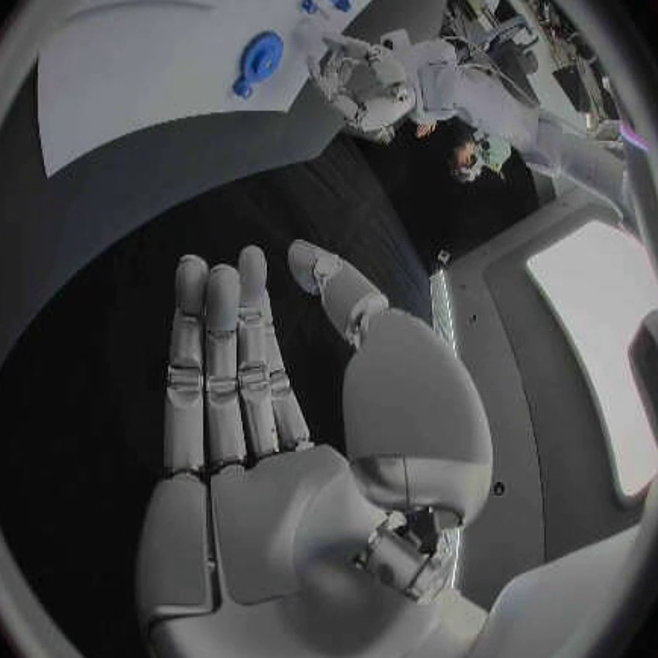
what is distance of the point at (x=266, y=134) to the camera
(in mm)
331
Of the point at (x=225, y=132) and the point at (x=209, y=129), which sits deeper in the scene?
point at (x=225, y=132)
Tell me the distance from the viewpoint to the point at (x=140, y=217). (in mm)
198
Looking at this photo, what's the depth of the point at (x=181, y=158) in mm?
196
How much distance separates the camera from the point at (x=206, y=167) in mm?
261
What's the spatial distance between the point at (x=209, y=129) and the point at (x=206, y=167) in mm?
71
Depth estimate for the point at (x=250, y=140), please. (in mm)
307
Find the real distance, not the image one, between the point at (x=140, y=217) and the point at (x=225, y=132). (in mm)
164
